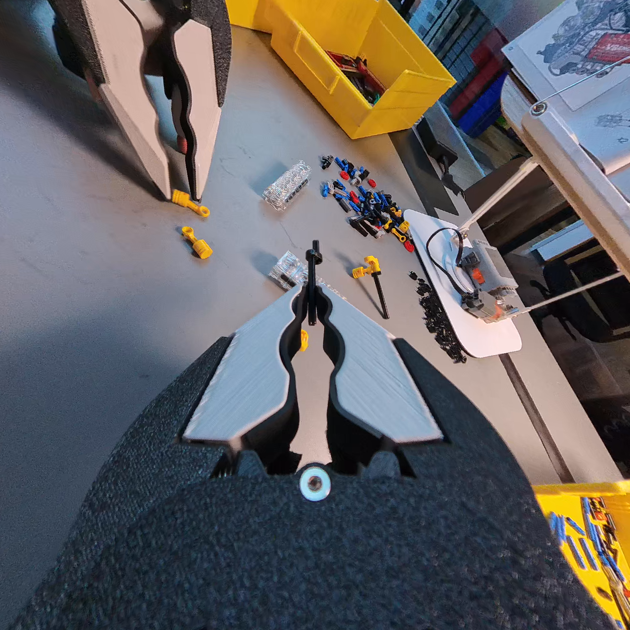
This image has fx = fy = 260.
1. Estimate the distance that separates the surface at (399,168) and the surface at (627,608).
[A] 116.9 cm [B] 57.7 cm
B
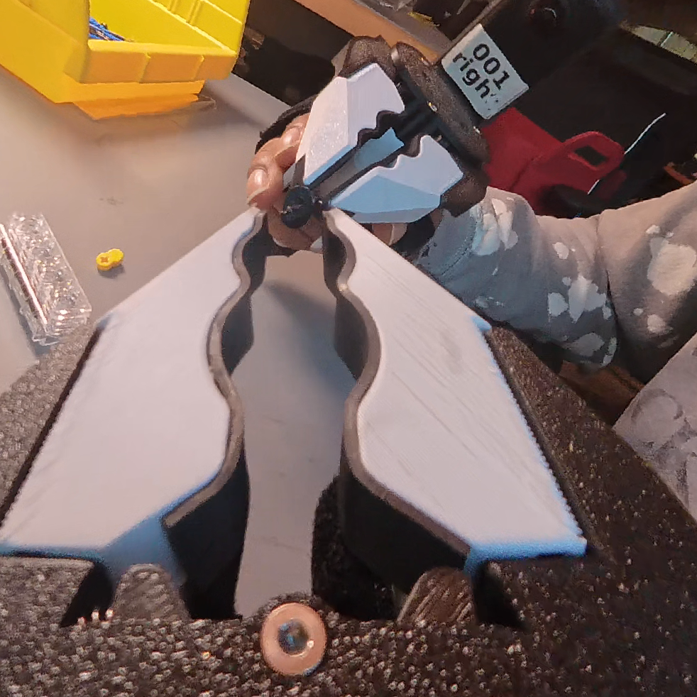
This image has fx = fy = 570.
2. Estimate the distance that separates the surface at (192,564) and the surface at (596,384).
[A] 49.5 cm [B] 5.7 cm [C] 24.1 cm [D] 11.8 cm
A
